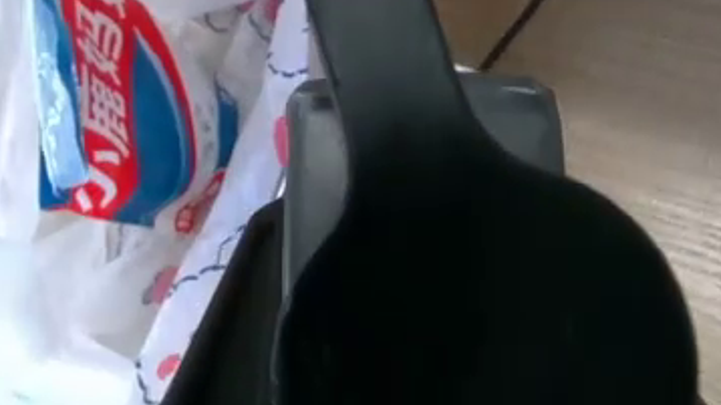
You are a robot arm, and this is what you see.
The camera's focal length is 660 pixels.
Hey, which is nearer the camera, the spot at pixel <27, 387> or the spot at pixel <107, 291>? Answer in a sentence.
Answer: That would be the spot at pixel <27, 387>.
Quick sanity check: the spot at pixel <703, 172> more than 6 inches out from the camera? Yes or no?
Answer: Yes
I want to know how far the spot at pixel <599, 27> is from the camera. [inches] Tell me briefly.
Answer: Depth: 13.1 inches.
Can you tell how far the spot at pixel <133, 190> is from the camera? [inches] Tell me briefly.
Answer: Estimated at 12.2 inches.
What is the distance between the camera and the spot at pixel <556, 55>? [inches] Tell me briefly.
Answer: Looks like 13.3 inches.
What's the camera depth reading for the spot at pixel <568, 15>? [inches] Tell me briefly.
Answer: Around 13.4 inches.
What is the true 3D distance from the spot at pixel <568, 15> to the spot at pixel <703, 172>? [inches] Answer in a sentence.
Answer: My estimate is 4.0 inches.
